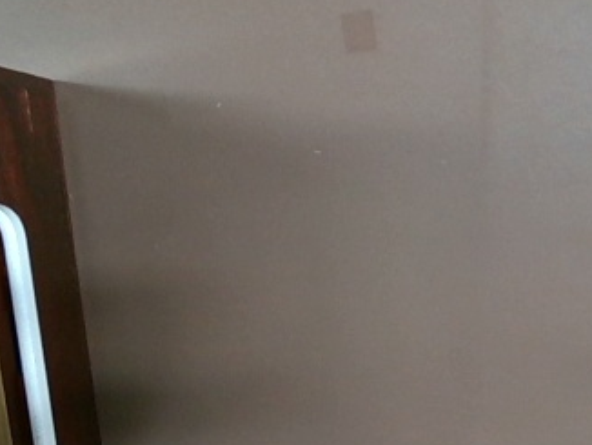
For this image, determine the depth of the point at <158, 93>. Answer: 54.9cm
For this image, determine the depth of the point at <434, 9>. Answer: 52.7cm
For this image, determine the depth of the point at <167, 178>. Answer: 55.6cm
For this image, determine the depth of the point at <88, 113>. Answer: 55.5cm
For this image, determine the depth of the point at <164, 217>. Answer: 55.9cm
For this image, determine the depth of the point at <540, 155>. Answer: 53.2cm
